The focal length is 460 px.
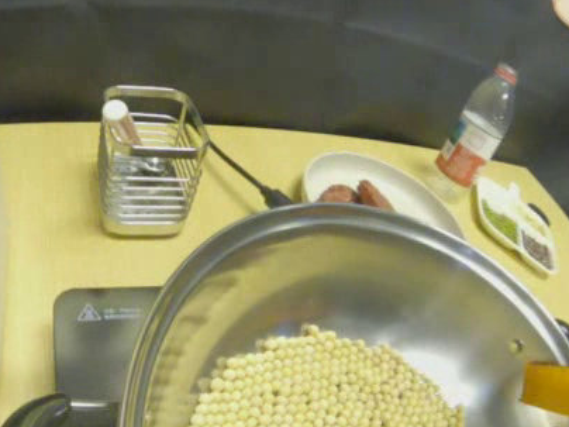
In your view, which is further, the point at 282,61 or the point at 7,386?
the point at 282,61

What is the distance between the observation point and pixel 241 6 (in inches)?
18.21

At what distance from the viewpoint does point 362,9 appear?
0.53 m

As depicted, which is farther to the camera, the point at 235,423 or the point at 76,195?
the point at 76,195

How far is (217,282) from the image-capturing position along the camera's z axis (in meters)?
0.21

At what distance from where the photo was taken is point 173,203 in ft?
1.21

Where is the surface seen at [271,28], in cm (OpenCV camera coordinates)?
(0.7, -24.2, 50.1)

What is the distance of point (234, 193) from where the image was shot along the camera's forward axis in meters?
0.49

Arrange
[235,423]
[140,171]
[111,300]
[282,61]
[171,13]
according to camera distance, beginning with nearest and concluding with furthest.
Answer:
[235,423], [111,300], [140,171], [171,13], [282,61]

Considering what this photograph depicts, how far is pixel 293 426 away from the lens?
21.5 cm

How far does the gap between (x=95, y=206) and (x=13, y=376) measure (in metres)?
0.20

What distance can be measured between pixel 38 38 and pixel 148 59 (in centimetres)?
12.4

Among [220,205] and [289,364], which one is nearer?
[289,364]

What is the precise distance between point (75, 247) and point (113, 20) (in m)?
0.27

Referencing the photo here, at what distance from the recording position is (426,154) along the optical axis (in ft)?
2.50

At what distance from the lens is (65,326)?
23.9 cm

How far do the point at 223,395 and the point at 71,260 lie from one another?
203 mm

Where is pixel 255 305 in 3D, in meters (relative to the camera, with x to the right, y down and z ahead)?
(-0.015, 0.056, 0.245)

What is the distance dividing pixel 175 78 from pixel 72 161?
0.549ft

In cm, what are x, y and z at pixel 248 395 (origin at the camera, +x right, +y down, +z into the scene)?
(-1.2, 10.4, 21.8)

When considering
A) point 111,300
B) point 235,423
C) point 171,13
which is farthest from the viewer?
point 171,13

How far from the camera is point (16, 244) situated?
0.32 metres

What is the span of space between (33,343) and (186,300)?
0.544 ft
